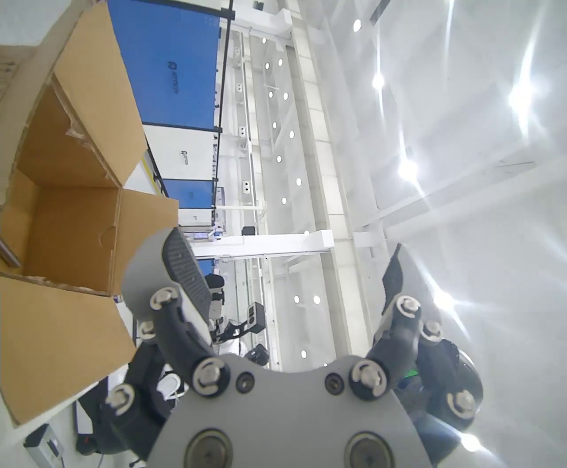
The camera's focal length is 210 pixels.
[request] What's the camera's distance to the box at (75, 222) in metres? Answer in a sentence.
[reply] The camera is 0.40 m from the box at (75, 222).
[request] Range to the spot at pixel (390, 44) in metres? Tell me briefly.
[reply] 4.05 m, roughly.
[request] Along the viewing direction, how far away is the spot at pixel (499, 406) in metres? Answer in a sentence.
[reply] I'd say 2.91 m.
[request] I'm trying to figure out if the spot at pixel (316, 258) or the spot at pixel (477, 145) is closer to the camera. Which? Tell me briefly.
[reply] the spot at pixel (477, 145)
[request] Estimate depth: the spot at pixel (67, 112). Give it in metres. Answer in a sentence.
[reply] The spot at pixel (67, 112) sits about 0.26 m away.
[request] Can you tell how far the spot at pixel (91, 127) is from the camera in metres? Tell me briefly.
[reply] Approximately 0.31 m.
